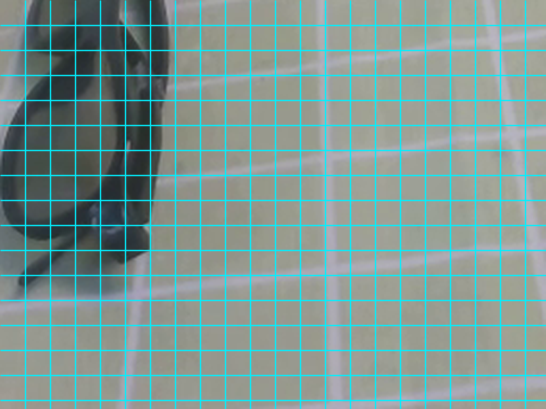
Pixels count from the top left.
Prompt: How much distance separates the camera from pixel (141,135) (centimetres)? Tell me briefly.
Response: Pixel (141,135) sits about 35.0 cm away.

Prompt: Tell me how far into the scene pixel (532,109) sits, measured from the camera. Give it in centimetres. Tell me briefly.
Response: Depth: 35.2 cm.

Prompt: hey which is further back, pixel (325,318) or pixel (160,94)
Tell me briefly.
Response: pixel (160,94)

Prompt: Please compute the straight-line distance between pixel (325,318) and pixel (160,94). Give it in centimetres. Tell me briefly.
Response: That's roughly 10.0 cm.

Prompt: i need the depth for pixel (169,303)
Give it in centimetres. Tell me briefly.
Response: The depth is 32.3 cm.

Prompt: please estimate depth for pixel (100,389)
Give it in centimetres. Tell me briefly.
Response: Its depth is about 30.7 cm.

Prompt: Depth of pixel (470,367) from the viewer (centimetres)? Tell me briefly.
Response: The camera is 29.3 cm from pixel (470,367).

